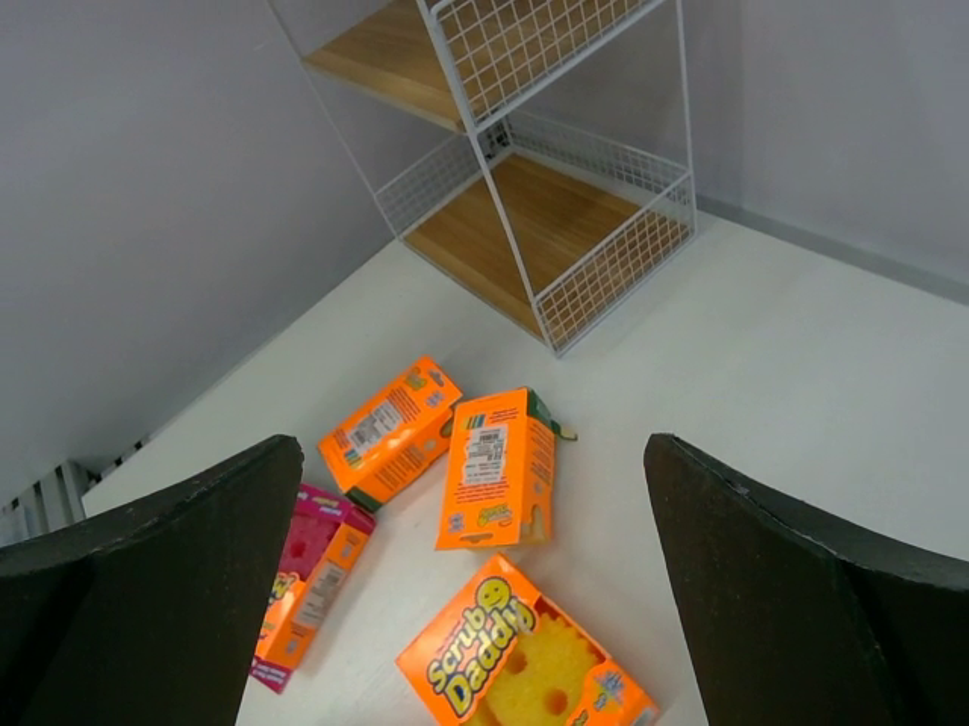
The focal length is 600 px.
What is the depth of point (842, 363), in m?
0.464
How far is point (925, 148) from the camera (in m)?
0.430
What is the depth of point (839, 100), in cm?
45.5
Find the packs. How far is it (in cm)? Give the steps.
Position in the image: (391, 427)
Edges: (337, 485), (457, 385)
Apparent size = sqrt((457 - 337)**2 + (485 - 385)**2) = 156 px
Actual size ~ 13.2 cm
Depth = focal length * actual size / apparent size = 600 * 13.2 / 156 = 50.8 cm
